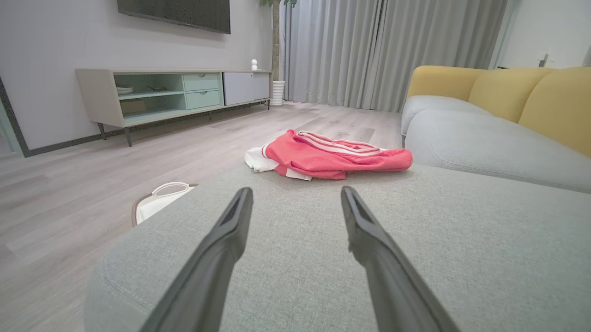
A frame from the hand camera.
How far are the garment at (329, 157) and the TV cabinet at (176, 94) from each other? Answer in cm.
Close to 193.9 cm.
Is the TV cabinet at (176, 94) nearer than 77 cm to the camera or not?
no
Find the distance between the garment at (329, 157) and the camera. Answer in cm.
Roughly 38.4 cm from the viewpoint.
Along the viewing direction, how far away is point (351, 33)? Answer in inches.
129.9 in or so.
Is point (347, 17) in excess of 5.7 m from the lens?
no
